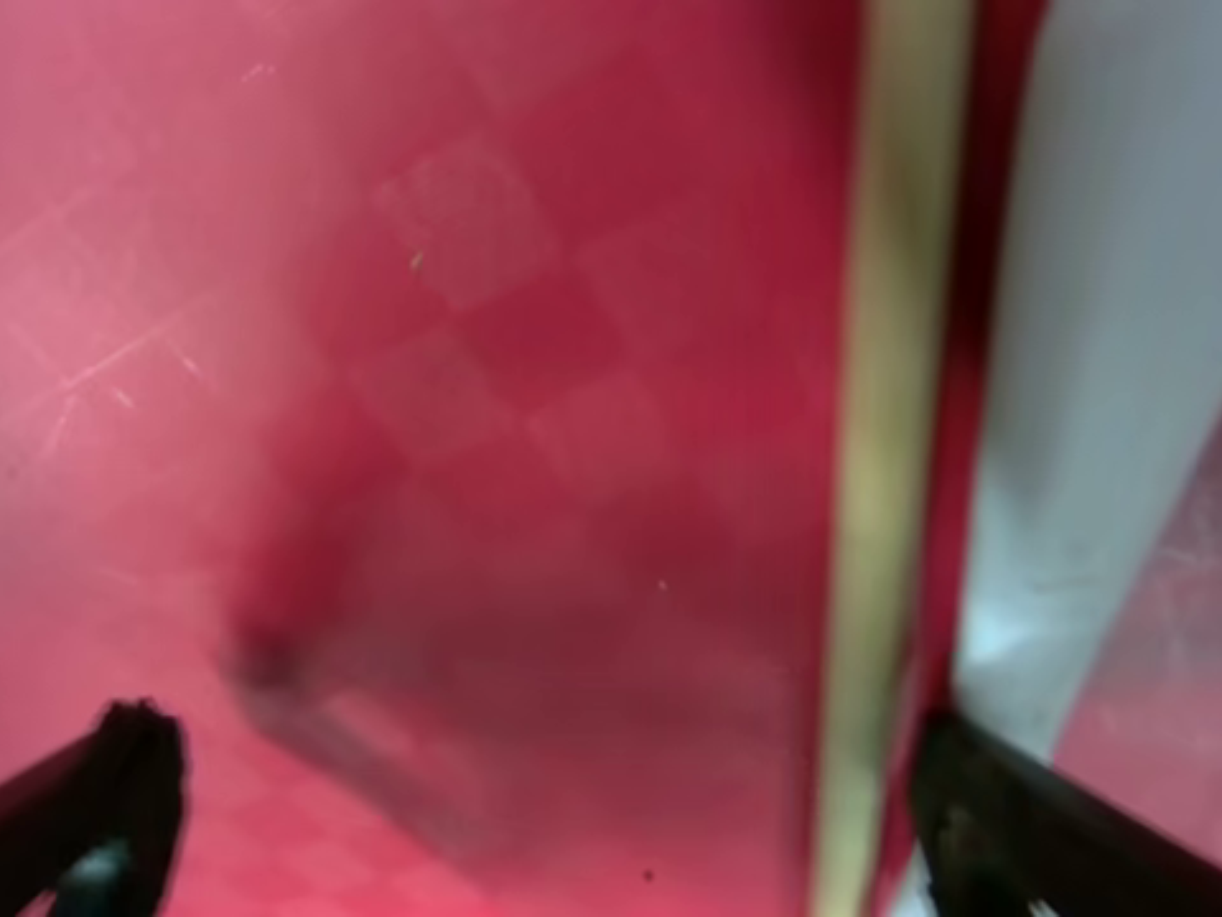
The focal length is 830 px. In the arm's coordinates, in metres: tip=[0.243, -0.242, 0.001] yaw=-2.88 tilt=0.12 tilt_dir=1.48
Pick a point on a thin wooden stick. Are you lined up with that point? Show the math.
Thin wooden stick: at (889, 459)
Where the gripper would land: (542, 685)
Error right in the picture ≈ 0.034 m
Error up in the picture ≈ 0.037 m
Picture right, in the arm's axes = (cos(yaw), sin(yaw)) = (cos(-2.88), sin(-2.88)) = (-0.966, -0.259)
Picture up, in the arm's axes = (-sin(yaw), cos(yaw)) = (0.259, -0.966)
Move = error right · picture right + error up · picture up = 0.034 · (-0.966, -0.259) + 0.037 · (0.259, -0.966) = (-0.023, -0.045) m
Target = tip + move = (0.243, -0.242) + (-0.023, -0.045) = (0.220, -0.287) m
Length of the move = √((-0.023)² + (-0.045)²) = 0.051 m
Lined up (within 0.02 m)? 0.051 ≥ 0.02, so no
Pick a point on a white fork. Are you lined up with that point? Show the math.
White fork: at (1118, 383)
Where the gripper would land: (542, 685)
Error right in the picture ≈ 0.053 m
Error up in the picture ≈ 0.045 m
Picture right, in the arm's axes = (cos(yaw), sin(yaw)) = (cos(-2.88), sin(-2.88)) = (-0.966, -0.259)
Picture up, in the arm's axes = (-sin(yaw), cos(yaw)) = (0.259, -0.966)
Move = error right · picture right + error up · picture up = 0.053 · (-0.966, -0.259) + 0.045 · (0.259, -0.966) = (-0.040, -0.057) m
Target = tip + move = (0.243, -0.242) + (-0.040, -0.057) = (0.203, -0.299) m
Length of the move = √((-0.040)² + (-0.057)²) = 0.070 m
Lined up (within 0.02 m)? 0.070 ≥ 0.02, so no
